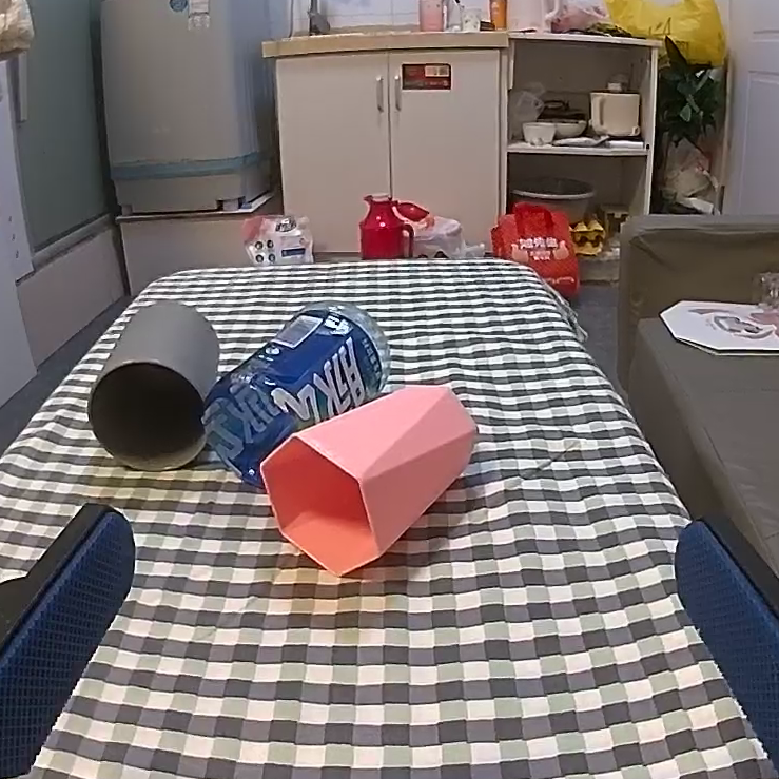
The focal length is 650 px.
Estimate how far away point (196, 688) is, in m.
0.212
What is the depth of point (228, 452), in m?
0.328
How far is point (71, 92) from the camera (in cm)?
172.0
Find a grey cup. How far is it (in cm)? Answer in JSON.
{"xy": [157, 397], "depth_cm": 38.7}
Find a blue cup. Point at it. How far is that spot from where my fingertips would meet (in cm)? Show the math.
Where the fingertips would meet: at (414, 502), depth ≈ 12.9 cm
Blue cup: at (294, 392), depth ≈ 31.8 cm
Ahead = object depth - fingertip depth = 31.8 - 12.9 = 18.9 cm
Right of the fingertips ≈ -5.8 cm
Down from the fingertips ≈ -0.2 cm
Straight-line distance = sqrt(ahead^2 + right^2 + down^2) = sqrt(18.9^2 + (-5.8)^2 + (-0.2)^2) = 19.8 cm
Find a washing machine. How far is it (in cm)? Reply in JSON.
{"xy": [189, 92], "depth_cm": 183.1}
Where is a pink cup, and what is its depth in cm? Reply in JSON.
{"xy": [373, 476], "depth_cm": 26.4}
